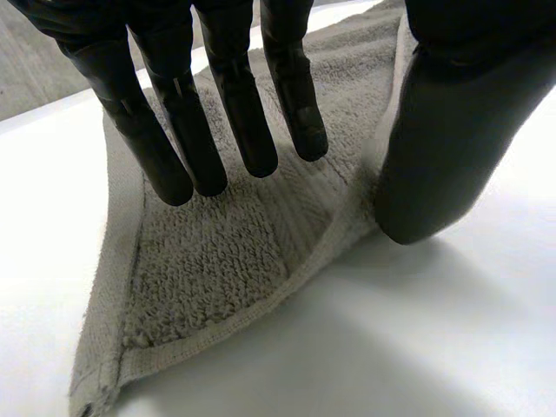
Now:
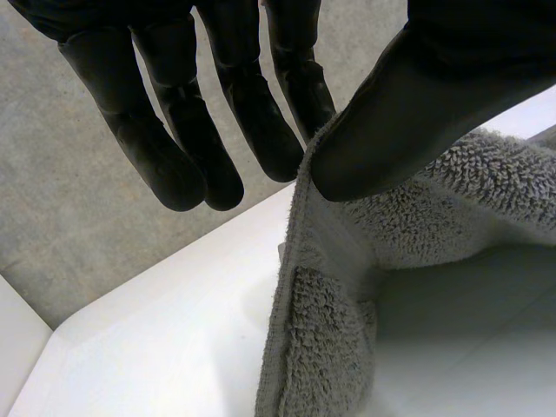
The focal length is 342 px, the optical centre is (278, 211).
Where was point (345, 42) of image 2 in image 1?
out of view
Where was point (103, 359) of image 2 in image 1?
out of view
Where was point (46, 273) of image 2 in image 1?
out of view
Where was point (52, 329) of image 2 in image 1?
out of view
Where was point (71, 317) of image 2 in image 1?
out of view
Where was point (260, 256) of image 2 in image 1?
out of view
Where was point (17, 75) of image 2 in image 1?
out of view
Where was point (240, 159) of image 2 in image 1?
out of view
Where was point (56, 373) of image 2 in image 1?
out of view
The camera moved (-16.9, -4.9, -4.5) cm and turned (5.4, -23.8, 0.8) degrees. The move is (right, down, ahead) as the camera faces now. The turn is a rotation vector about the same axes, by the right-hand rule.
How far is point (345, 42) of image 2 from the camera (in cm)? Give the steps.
Match in image 1: out of view, so can't triangulate
Depth ≈ 71.8 cm
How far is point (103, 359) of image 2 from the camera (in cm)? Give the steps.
Match in image 1: out of view, so can't triangulate
Depth ≈ 44.1 cm
